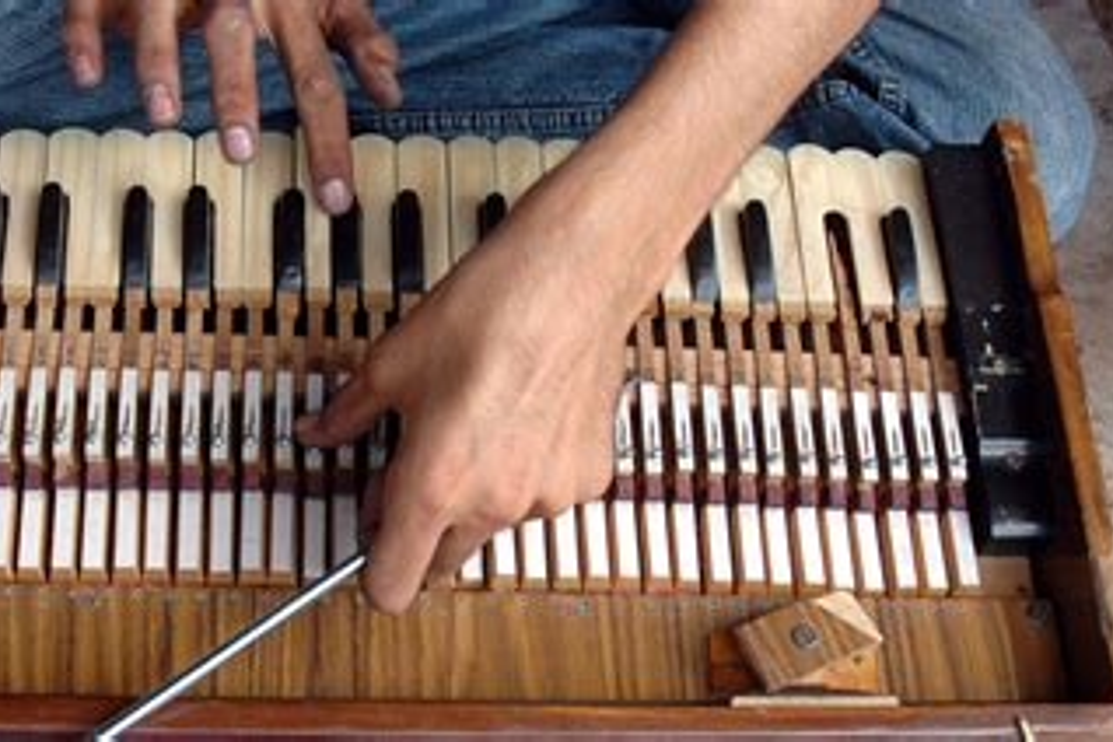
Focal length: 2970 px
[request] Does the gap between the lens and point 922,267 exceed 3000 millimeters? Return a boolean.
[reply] false
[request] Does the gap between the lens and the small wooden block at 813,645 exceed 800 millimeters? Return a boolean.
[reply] true
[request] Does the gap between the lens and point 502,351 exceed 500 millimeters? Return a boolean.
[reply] true
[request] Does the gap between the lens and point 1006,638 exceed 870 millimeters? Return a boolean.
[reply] true
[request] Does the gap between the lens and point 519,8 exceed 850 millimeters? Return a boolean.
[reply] true
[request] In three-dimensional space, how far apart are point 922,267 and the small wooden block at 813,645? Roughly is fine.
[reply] around 19 centimeters
